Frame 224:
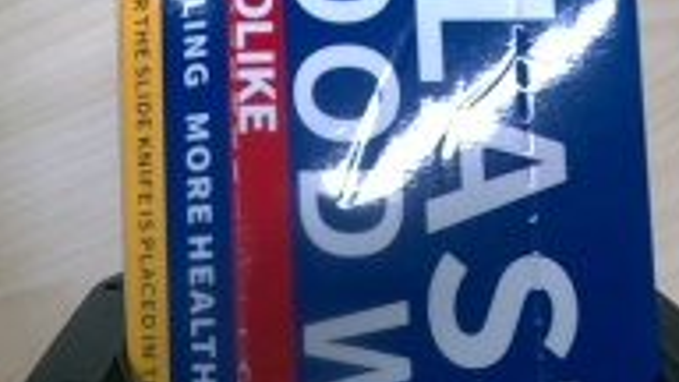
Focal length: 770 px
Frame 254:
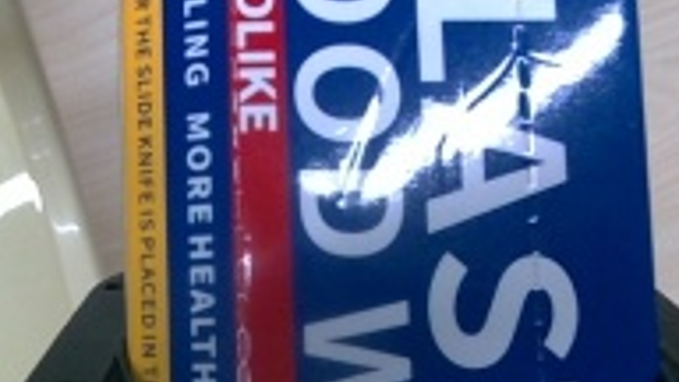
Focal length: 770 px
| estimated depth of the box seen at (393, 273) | 8.0 cm. |
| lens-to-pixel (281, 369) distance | 7.7 cm. |
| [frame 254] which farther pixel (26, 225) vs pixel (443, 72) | Pixel (26, 225). |
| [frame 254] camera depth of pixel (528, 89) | 8.6 cm. |
